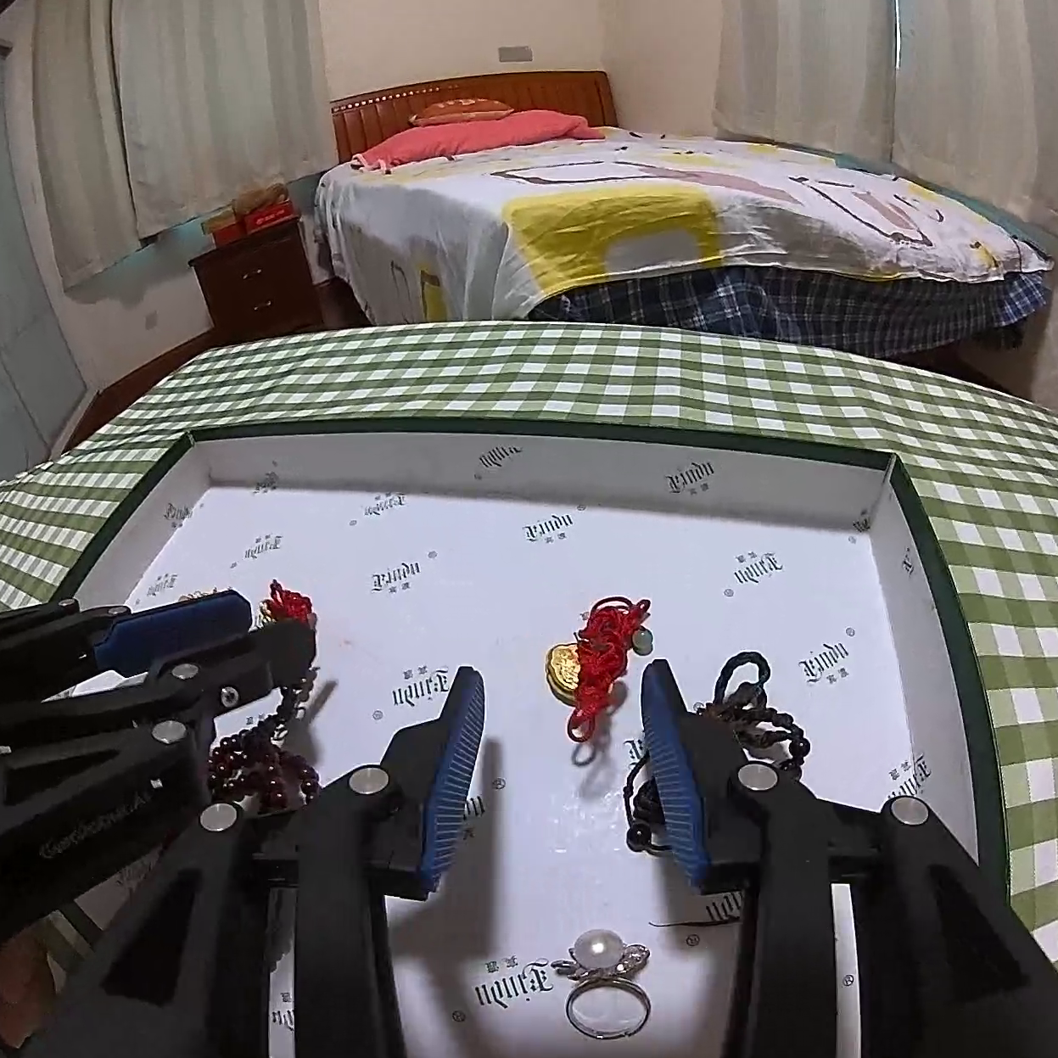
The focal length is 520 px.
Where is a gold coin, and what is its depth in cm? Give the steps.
Location: (563, 658)
Edges: (560, 645), (567, 701)
Apparent size = sqrt((567 - 560)**2 + (701 - 645)**2) = 56 px
Real size ~ 1.7 cm
Distance = focal length * real size / apparent size = 520 * 1.7 / 56 = 15.8 cm
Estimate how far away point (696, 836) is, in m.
0.069
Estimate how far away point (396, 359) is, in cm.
35.6
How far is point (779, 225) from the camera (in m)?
0.451
